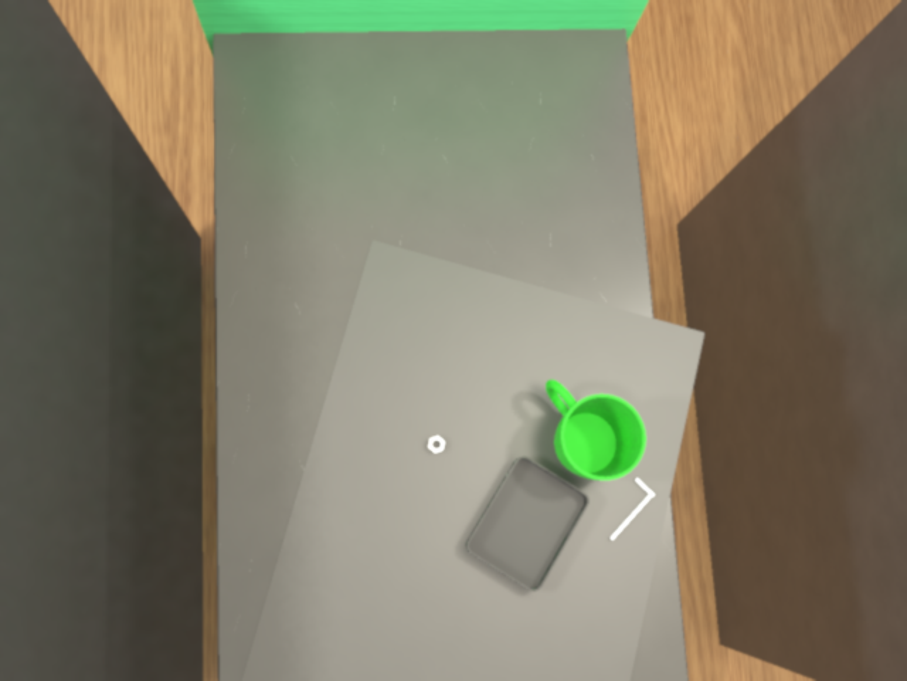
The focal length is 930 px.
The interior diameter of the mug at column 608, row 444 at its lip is 0.083 metres.
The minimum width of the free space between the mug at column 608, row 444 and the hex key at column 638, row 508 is 0.030 metres.
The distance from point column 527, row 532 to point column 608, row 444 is 0.134 metres.
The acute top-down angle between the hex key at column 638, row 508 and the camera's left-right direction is 46 degrees.
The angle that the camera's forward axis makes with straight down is 12 degrees.
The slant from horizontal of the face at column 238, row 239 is 0 degrees.
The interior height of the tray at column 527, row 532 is 0.018 metres.
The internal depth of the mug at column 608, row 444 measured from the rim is 0.081 metres.
